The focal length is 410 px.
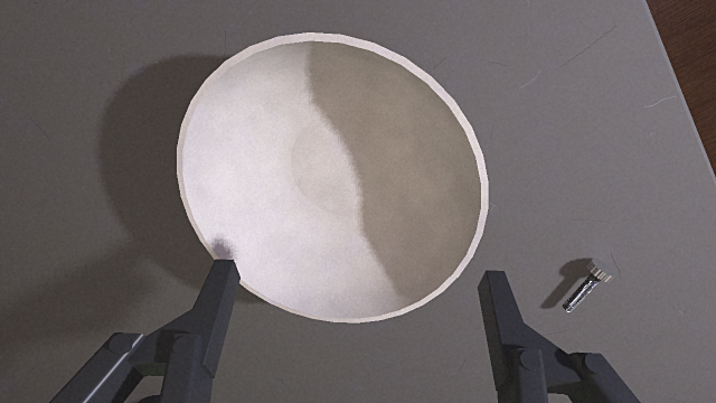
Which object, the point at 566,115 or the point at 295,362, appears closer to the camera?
the point at 566,115

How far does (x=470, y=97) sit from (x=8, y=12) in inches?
9.92

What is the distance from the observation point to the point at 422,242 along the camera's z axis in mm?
216

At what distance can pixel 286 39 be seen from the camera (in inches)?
6.18

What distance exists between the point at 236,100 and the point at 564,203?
175mm

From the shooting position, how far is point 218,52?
0.691 feet

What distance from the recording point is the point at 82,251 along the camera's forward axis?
0.963 feet

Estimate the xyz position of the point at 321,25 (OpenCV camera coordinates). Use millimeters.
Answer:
(-18, -85, 196)

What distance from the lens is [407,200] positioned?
22.4cm

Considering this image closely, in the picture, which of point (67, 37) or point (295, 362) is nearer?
point (67, 37)

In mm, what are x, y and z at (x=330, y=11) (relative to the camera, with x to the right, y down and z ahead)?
(-13, -90, 193)

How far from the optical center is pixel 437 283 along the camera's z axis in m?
0.199

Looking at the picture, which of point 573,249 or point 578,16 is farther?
point 573,249

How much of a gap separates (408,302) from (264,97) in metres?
0.125

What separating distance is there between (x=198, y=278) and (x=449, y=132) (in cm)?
20.4

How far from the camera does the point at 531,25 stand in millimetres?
181

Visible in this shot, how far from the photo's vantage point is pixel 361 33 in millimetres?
194

